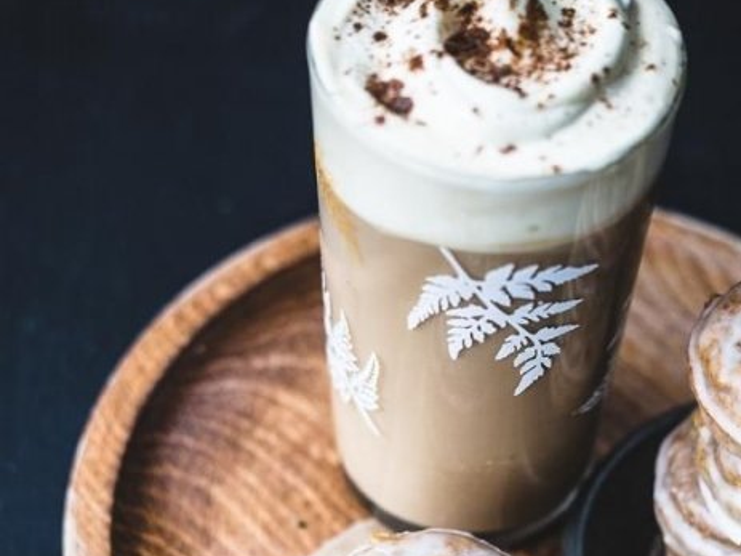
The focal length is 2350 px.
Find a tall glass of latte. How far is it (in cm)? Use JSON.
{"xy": [480, 210], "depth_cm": 53.4}
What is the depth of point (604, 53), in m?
0.537
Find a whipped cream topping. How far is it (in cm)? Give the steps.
Pixel: (495, 53)
Opposite edges: (309, 37), (680, 69)
Size in pixels = √((680 − 309)² + (69 − 37)²) = 372 px
True size ≈ 8.6 cm
Depth = focal length × true size ÷ size in pixels = 2350 × 8.6 ÷ 372 = 54.3 cm
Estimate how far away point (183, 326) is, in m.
0.676
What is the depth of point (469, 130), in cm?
52.8
